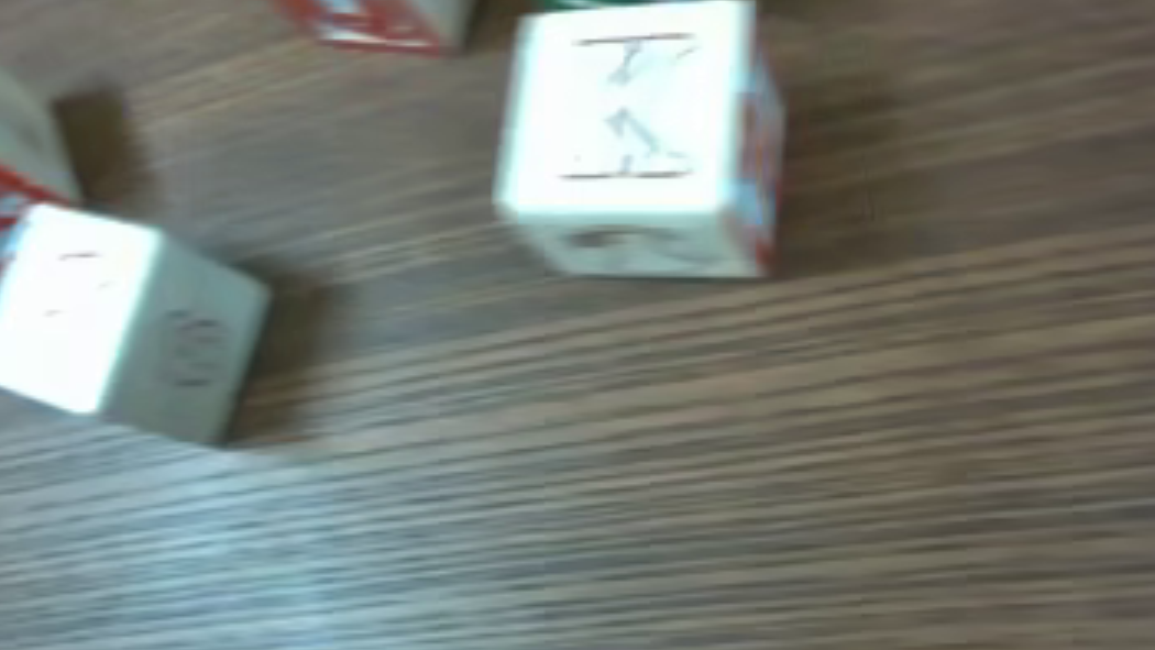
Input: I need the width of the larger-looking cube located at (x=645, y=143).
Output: 39 millimetres
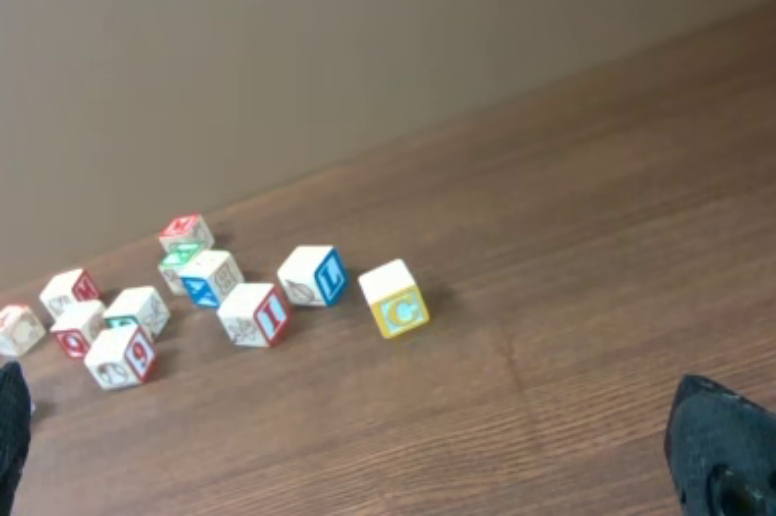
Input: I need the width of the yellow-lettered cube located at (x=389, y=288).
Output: 29 millimetres
